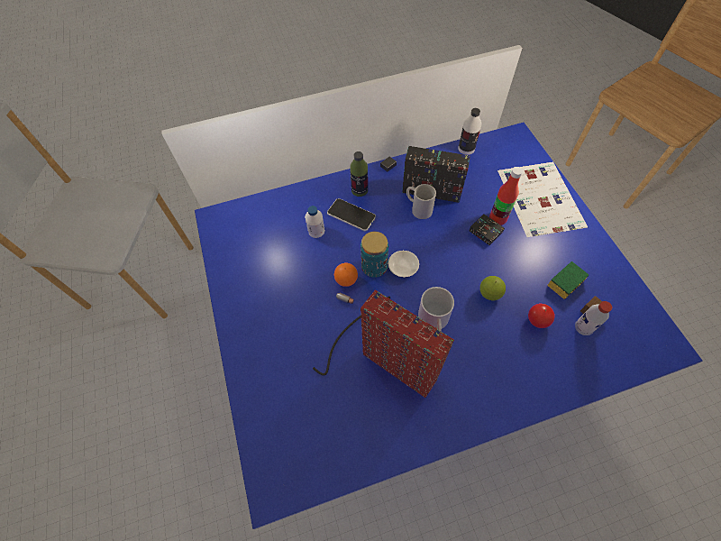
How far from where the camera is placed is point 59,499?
1705mm

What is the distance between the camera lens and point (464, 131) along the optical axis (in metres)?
1.57

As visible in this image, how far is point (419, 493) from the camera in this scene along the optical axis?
168.6 centimetres

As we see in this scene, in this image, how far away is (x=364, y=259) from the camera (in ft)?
4.35

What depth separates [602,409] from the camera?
5.984 ft

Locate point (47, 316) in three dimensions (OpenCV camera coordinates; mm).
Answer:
(-1472, 218, 2094)

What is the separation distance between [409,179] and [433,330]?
685 mm

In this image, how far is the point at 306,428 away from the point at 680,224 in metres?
2.19

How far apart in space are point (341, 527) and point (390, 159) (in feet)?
4.47

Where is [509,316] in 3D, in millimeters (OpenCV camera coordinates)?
(443, 135, 1324)

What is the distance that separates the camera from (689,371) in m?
1.90

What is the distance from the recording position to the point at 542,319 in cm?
125.4

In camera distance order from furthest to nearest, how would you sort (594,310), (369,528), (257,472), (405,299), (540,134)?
(540,134), (369,528), (405,299), (594,310), (257,472)

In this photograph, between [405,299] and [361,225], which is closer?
[405,299]

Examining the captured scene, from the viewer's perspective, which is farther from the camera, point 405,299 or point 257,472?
point 405,299

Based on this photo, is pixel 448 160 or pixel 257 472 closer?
pixel 257 472

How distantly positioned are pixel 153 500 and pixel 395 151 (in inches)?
65.77

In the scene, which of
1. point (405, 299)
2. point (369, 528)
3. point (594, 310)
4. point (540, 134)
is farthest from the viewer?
point (540, 134)

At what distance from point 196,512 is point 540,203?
1683mm

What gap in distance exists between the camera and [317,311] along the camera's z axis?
1346mm

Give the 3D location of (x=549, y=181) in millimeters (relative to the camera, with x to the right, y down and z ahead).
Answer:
(669, -314, 1578)

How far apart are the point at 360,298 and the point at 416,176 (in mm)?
453

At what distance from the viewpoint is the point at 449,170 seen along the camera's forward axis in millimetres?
1421
